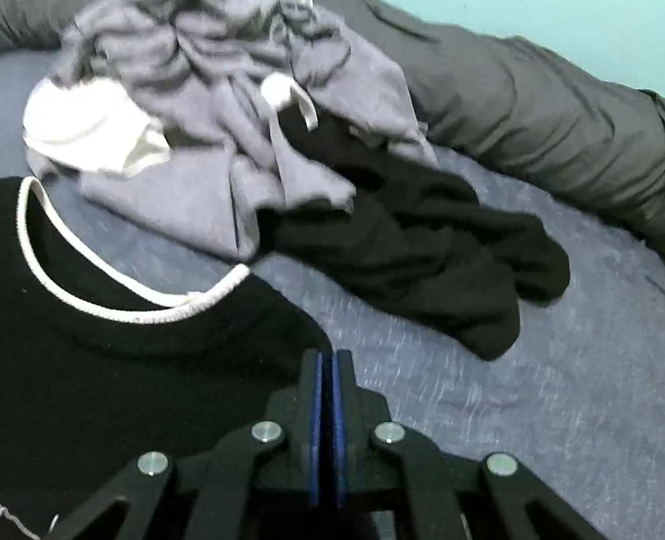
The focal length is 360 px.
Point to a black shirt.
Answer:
(60, 365)

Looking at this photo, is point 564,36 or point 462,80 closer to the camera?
point 462,80

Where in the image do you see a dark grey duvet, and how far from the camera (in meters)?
[563, 129], 0.455 meters

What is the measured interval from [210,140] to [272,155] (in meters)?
0.073

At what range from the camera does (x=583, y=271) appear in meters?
0.401

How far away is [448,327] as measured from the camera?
27.6 centimetres

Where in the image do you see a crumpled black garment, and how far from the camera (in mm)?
[414, 246], 288 mm

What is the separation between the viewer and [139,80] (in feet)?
0.936

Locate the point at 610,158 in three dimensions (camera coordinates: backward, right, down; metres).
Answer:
(-0.441, 0.454, -0.181)

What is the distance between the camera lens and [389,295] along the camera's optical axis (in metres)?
0.275

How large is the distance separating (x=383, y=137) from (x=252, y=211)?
26.3 centimetres

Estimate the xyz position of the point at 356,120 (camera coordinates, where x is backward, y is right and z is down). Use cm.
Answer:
(-43.4, 3.1, -19.0)

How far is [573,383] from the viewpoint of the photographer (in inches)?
10.64

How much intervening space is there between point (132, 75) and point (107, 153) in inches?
3.29

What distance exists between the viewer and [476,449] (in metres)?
0.214

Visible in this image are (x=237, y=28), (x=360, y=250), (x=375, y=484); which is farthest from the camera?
(x=237, y=28)

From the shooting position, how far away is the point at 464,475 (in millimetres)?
65

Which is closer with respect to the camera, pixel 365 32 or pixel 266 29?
pixel 266 29

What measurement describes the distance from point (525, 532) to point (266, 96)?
1.153 feet

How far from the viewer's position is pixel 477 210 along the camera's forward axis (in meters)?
0.331
